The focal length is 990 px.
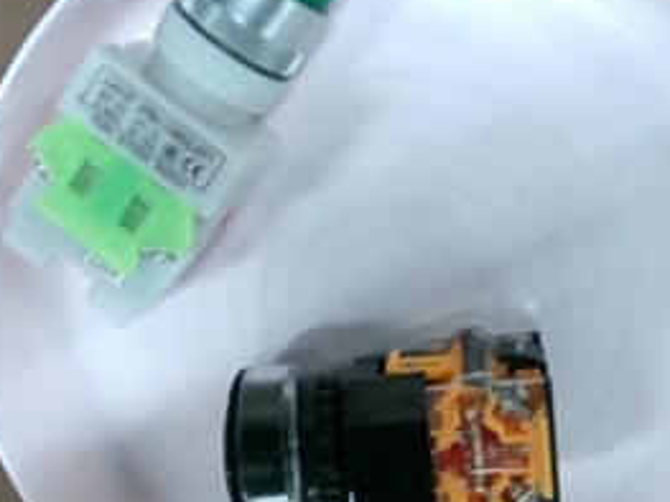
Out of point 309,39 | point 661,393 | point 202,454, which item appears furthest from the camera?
point 202,454

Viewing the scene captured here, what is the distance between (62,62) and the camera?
203mm

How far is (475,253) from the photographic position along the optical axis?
21.3cm

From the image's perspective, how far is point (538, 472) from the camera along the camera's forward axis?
19.6 centimetres

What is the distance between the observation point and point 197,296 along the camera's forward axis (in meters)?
0.226

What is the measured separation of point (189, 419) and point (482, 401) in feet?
0.242

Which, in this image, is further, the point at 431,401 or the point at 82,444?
the point at 82,444

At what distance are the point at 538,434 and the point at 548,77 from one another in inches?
2.84

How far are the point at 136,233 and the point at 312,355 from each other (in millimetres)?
54

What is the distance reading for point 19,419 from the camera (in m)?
0.226

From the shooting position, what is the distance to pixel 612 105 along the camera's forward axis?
0.198m

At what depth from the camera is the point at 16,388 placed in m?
0.225

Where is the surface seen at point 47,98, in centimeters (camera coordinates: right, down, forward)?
(-5.9, -3.2, 20.6)

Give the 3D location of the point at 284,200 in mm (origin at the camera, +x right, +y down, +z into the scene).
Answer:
(-11, -11, 217)

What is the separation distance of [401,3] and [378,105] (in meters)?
0.022

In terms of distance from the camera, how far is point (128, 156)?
7.46 inches

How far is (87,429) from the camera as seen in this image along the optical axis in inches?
9.13

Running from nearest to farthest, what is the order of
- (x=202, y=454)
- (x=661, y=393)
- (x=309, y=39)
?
(x=309, y=39) → (x=661, y=393) → (x=202, y=454)

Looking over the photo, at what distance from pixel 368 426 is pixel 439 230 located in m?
0.045

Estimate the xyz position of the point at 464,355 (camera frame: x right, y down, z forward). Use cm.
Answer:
(2.8, 2.2, 20.7)

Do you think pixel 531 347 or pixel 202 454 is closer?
pixel 531 347
